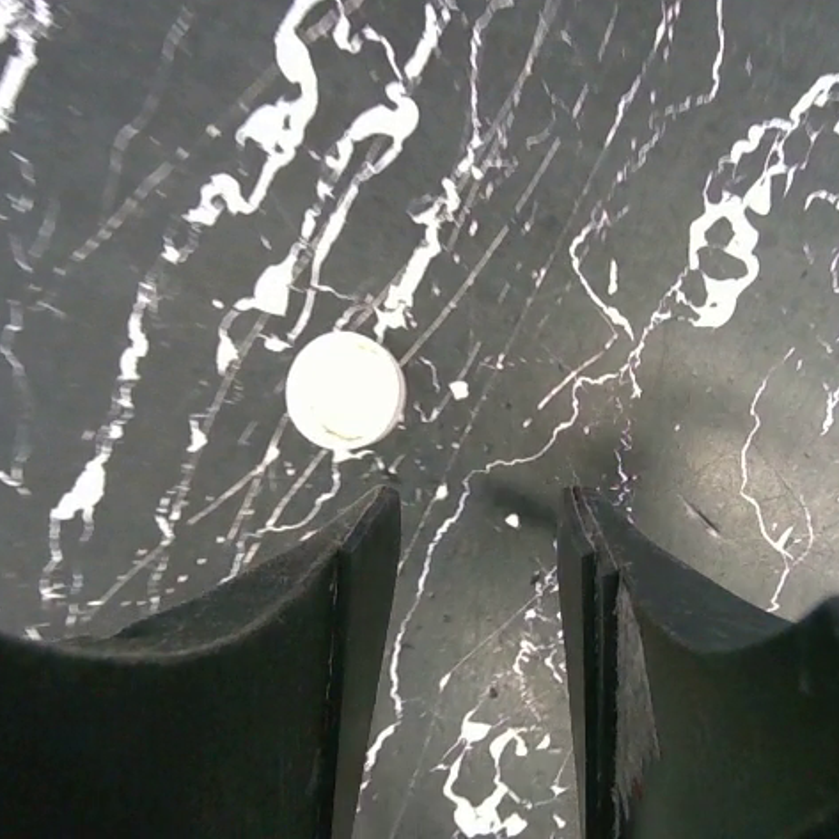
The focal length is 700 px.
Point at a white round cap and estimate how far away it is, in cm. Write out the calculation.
Position in the image: (346, 391)
Opposite edges: (345, 332), (345, 449)
Span in pixels = 449 − 332 = 117 px
True span ≈ 4.1 cm
Distance from the camera = focal length × true span / span in pixels = 700 × 4.1 / 117 = 24.5 cm
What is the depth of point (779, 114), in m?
0.23
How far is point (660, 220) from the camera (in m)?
0.23
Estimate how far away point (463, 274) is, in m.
0.24
